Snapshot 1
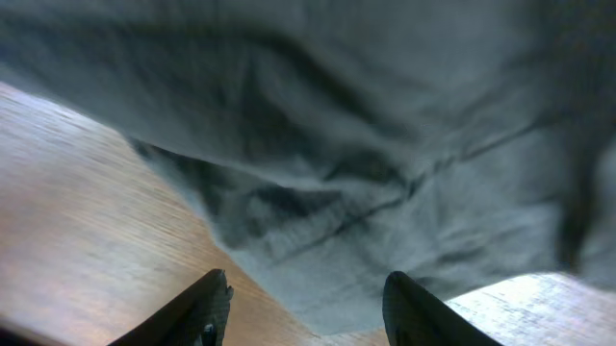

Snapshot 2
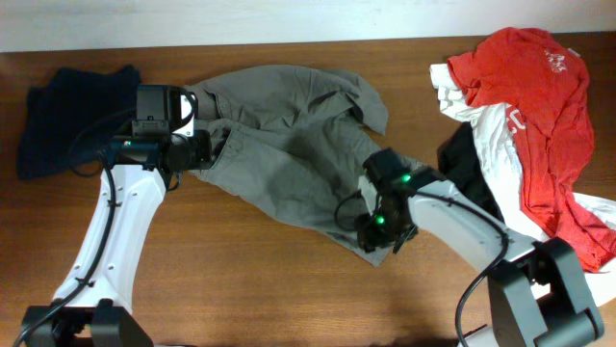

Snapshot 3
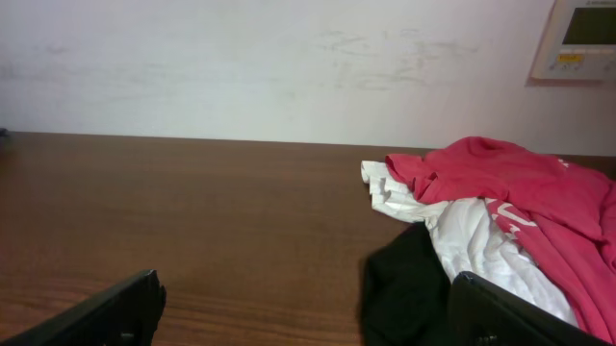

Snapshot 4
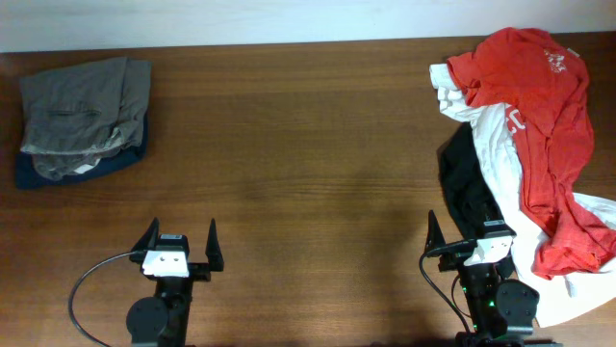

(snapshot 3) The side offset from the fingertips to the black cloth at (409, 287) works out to 93 millimeters right.
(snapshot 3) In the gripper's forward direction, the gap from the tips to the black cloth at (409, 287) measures 141 millimeters.
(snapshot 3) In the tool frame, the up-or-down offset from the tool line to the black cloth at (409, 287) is 140 millimeters down.
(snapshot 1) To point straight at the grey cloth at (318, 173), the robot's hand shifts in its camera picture up.
